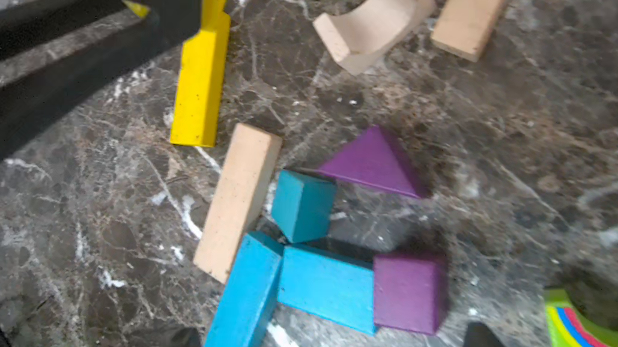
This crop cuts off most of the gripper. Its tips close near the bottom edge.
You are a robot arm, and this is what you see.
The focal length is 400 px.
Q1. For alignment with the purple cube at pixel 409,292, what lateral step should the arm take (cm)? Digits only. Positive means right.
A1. 3.5

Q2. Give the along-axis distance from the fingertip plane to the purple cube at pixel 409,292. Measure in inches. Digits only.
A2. 2.7

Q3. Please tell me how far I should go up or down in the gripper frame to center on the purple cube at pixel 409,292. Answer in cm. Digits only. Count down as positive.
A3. 6.0

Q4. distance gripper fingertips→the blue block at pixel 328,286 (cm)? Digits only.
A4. 12.5

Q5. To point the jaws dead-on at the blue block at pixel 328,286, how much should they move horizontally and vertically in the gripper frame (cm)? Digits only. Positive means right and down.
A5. [-0.2, 8.4]

